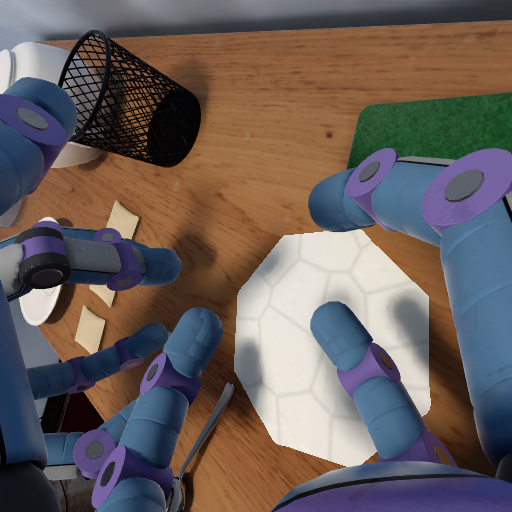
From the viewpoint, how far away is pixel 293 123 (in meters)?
0.307

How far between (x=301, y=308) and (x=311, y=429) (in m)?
0.080

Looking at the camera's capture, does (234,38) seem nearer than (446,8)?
No

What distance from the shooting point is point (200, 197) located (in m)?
0.369

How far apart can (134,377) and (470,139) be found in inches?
14.10

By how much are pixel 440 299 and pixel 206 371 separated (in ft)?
0.652

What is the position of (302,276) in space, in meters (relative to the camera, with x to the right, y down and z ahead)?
(0.033, 0.015, 0.282)

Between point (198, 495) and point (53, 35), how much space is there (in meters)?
0.769

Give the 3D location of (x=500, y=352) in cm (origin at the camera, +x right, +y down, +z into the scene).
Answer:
(3.7, 1.4, 5.9)

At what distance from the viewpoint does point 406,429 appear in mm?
149

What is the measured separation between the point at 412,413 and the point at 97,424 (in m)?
2.074

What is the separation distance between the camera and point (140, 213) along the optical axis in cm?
43.3

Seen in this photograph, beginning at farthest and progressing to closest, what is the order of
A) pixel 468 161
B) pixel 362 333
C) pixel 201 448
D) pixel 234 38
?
pixel 234 38 > pixel 201 448 > pixel 362 333 > pixel 468 161

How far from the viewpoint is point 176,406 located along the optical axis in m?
0.163

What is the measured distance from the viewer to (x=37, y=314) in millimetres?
540

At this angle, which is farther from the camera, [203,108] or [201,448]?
[203,108]

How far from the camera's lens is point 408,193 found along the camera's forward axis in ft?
0.337

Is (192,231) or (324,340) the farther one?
(192,231)

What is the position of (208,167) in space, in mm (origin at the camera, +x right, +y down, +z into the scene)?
(-44, -82, 367)

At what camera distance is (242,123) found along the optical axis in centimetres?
34.4

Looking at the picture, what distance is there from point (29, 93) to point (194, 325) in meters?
0.107

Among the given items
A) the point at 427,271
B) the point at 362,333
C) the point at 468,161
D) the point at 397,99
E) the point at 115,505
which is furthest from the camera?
the point at 397,99

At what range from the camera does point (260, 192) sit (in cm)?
32.0
